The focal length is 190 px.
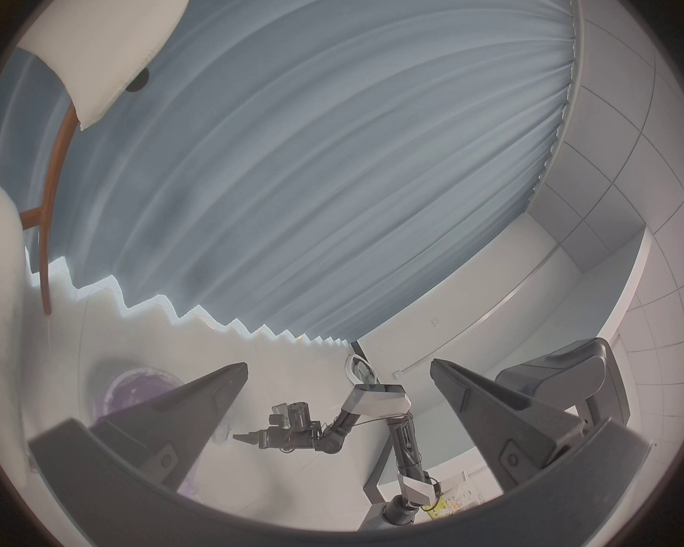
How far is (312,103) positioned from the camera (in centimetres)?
32.7

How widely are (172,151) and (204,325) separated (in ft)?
2.42

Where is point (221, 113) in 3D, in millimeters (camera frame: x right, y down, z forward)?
(-256, -342, 294)

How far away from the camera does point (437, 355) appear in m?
1.84

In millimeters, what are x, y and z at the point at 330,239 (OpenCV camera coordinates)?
(-43, -127, 706)

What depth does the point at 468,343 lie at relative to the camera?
1.74 m

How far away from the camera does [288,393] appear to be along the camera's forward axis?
3.120ft

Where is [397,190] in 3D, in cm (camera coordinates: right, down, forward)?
(20.6, -30.5, 67.0)

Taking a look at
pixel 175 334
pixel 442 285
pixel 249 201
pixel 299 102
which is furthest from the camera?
pixel 442 285

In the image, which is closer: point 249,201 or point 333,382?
point 249,201

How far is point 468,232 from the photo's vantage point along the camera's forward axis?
1.26m

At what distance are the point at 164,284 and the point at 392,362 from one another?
2.08 meters

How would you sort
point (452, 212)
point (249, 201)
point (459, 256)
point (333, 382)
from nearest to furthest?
point (249, 201)
point (452, 212)
point (333, 382)
point (459, 256)

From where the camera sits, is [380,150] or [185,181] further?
[380,150]

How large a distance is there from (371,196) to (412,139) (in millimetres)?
234

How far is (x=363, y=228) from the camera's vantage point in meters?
0.76

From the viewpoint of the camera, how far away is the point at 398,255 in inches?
41.34

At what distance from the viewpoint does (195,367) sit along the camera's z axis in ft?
1.96

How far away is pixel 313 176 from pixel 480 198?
1061mm

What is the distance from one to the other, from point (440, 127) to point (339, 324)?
1384 mm

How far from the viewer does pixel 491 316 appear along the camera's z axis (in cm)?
171.4

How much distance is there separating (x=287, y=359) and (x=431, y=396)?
1.57 meters
